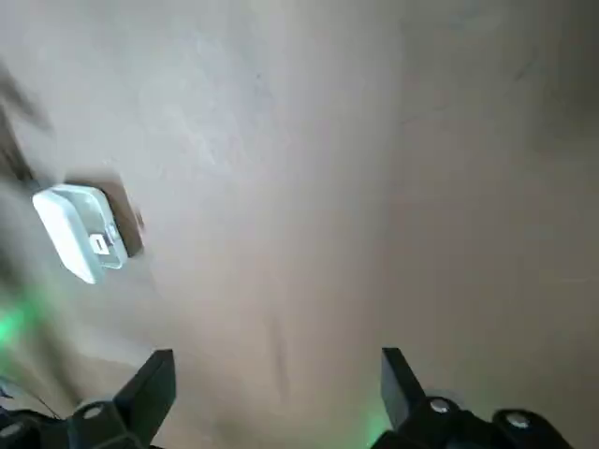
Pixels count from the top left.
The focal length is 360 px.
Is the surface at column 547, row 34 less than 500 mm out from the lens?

Yes

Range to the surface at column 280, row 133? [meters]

~0.315 m

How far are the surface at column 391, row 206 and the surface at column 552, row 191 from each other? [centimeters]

~12.2 cm

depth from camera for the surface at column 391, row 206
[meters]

~0.322 m

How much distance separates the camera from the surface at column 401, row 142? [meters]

~0.290 m

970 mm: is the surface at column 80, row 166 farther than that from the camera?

No

